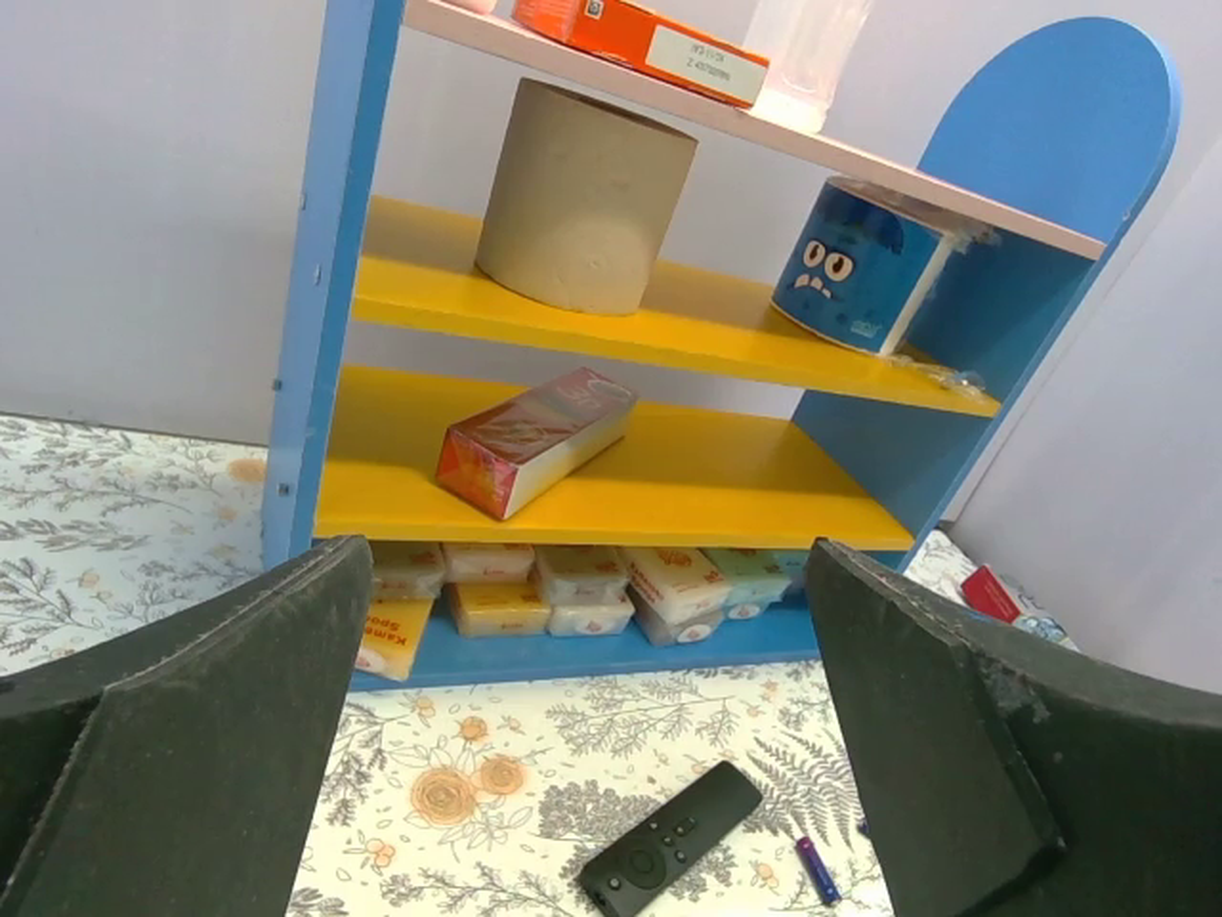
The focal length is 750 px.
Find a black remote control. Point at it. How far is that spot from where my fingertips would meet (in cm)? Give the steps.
Where the fingertips would meet: at (589, 556), depth ≈ 14.9 cm
Black remote control: at (634, 870), depth ≈ 43.9 cm
Forward = object depth − fingertip depth = 43.9 − 14.9 = 29.0 cm
Right of the fingertips ≈ 2.4 cm
Down from the fingertips ≈ 22.1 cm
Straight-line distance = √(forward² + right² + down²) = √(29.0² + 2.4² + 22.1²) = 36.5 cm
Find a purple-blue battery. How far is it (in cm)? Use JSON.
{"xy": [821, 877], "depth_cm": 48.4}
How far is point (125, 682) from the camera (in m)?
0.076
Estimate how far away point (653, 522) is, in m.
0.523
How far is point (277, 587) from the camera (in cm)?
11.2
